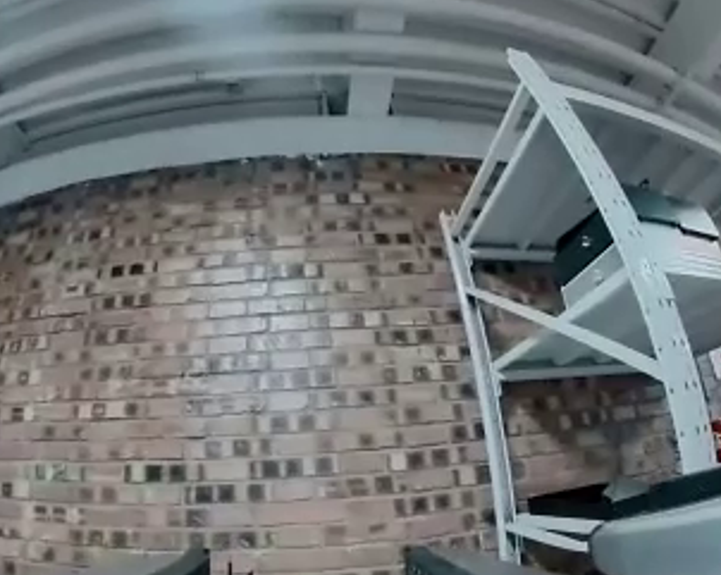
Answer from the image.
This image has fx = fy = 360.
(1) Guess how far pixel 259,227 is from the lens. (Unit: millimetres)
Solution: 1176
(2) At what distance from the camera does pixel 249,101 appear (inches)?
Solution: 69
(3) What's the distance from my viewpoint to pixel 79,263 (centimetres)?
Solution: 102
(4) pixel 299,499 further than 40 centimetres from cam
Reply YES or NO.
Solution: YES.
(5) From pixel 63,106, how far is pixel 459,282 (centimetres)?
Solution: 154
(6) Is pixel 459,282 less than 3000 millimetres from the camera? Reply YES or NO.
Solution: YES.
